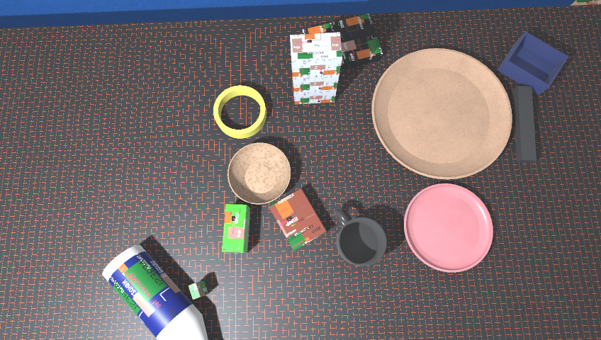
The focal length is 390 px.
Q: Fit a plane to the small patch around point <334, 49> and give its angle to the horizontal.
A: 0 degrees
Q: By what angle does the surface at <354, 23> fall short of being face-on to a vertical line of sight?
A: 0 degrees
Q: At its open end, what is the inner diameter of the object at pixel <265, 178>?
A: 10.3 cm
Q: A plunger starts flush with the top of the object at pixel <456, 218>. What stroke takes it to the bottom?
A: 1.0 cm
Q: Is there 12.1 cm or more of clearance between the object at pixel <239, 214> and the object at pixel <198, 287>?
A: no
